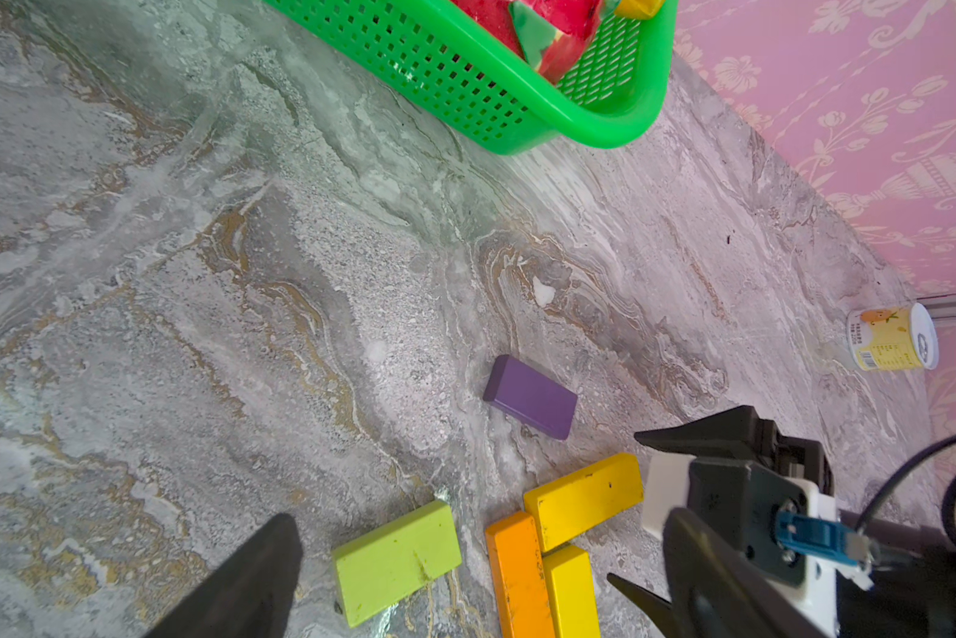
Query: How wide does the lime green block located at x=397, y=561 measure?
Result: The estimated width of the lime green block located at x=397, y=561 is 3.4 centimeters.
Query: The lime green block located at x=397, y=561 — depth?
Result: The depth of the lime green block located at x=397, y=561 is 20.0 centimeters.
